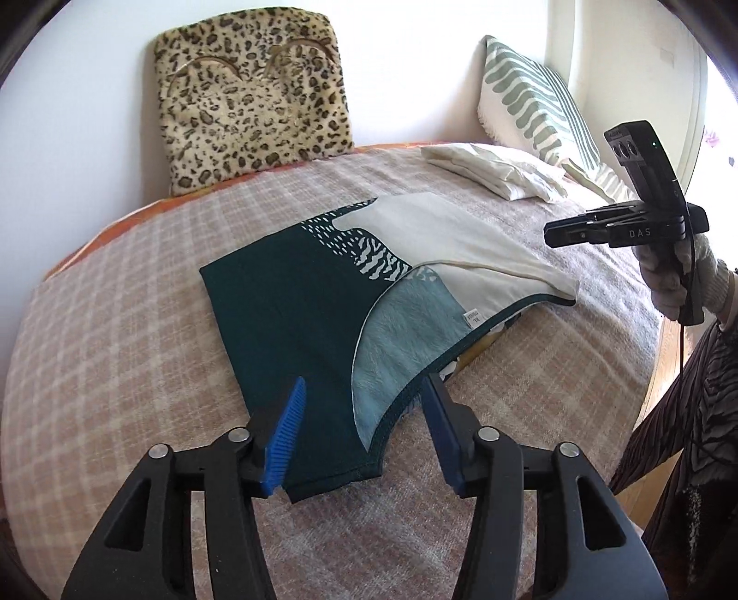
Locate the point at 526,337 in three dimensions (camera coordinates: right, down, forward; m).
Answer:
(0.132, 0.025, 0.200)

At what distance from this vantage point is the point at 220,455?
0.211ft

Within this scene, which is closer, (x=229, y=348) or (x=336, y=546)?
(x=336, y=546)

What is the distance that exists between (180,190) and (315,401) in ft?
1.54

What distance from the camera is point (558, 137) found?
0.58m

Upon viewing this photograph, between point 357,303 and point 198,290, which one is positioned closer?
point 357,303

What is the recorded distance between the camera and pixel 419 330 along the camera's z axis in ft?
0.61

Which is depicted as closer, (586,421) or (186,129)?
(586,421)

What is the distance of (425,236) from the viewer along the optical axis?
0.26m

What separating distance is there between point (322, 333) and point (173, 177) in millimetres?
447

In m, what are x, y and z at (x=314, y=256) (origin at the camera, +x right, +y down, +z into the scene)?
(-0.042, -0.042, 0.237)

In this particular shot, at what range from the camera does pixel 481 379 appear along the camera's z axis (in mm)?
176

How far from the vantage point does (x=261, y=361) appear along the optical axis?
0.576 ft

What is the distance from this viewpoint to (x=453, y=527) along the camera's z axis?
0.370ft

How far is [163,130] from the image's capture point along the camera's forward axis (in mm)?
338

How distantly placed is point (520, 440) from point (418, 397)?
74 millimetres

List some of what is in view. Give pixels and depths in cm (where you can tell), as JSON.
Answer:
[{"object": "green shoulder strap", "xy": [332, 456], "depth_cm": 13.4}, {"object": "label", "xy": [472, 318], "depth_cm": 19.6}, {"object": "checked bedspread", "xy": [115, 360]}, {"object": "striped pillow", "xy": [535, 96], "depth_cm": 57.1}]

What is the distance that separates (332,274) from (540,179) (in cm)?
45.1
